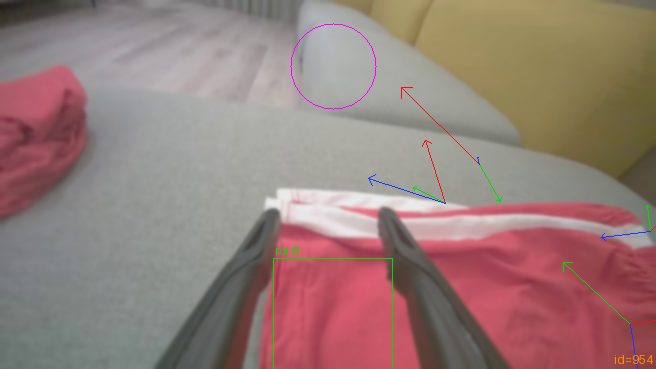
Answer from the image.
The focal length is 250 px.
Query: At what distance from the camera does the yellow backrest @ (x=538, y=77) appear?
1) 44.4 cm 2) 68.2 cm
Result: 2)
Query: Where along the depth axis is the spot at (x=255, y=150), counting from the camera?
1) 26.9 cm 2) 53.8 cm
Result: 1)
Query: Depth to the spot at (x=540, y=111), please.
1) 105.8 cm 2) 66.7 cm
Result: 2)
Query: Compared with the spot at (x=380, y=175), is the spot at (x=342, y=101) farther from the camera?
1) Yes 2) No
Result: 1)
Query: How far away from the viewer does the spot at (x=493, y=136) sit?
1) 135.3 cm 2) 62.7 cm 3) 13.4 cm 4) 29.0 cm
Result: 2)
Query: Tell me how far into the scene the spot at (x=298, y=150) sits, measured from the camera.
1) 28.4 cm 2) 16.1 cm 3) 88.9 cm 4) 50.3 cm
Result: 1)
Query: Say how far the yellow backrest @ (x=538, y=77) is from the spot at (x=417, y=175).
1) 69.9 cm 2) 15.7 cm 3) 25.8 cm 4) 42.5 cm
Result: 1)
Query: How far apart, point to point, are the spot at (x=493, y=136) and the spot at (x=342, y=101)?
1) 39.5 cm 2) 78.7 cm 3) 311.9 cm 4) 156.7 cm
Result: 1)
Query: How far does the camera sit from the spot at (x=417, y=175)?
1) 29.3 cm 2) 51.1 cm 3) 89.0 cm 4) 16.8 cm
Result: 1)
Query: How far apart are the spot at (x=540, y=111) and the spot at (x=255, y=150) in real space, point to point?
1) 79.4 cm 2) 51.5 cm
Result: 1)
